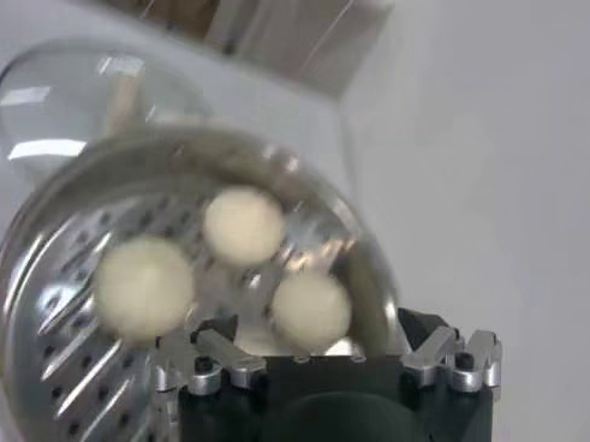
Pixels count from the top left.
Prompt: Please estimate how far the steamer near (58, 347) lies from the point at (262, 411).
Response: Approximately 8.6 in.

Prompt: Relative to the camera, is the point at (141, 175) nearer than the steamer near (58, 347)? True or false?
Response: False.

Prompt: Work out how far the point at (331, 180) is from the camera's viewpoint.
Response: Approximately 28.2 in.

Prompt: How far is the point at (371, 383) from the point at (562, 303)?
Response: Approximately 14.7 in.

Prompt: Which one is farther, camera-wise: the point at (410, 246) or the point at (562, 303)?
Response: The point at (410, 246).

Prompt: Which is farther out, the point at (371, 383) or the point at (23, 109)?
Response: The point at (23, 109).

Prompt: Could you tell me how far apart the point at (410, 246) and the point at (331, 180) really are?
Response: Approximately 7.7 in.

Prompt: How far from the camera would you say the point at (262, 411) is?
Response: Approximately 4.5 in.

